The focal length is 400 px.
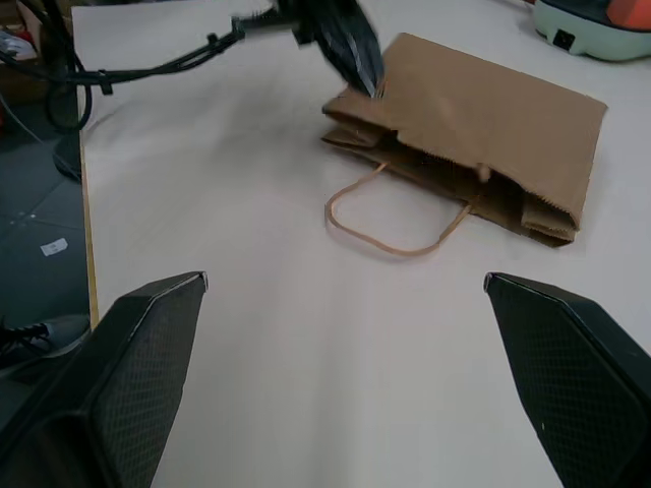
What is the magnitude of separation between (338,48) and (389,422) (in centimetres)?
21.1

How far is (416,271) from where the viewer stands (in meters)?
0.255

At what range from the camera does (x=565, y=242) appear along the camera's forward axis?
284mm

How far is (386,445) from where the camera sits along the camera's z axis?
0.184 metres

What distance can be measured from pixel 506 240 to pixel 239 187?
0.195 m

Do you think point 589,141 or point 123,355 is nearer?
point 123,355

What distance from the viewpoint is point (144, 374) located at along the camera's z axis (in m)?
0.066

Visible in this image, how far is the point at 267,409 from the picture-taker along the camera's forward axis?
194mm

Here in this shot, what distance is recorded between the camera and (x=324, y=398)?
0.199 m

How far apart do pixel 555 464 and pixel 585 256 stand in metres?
0.249

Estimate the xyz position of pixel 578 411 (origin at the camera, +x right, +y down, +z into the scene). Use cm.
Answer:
(4.3, 2.8, 6.6)

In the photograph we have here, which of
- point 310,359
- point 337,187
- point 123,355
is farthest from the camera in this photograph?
point 337,187

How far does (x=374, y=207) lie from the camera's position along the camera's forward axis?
0.291 m

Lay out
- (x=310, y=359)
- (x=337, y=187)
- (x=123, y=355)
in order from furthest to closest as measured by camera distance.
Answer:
(x=337, y=187) → (x=310, y=359) → (x=123, y=355)

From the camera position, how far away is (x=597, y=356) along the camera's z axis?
6.3 centimetres

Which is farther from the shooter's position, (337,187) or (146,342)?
(337,187)

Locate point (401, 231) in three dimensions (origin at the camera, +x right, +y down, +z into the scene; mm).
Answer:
(56, -9, 280)

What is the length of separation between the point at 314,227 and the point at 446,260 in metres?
0.090

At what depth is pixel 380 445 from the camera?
0.184m

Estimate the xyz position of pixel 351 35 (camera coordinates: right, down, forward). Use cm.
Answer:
(1.9, -12.6, 24.0)

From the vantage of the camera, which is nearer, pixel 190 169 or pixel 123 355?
pixel 123 355

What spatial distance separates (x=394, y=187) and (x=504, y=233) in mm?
85

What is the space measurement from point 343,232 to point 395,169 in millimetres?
76
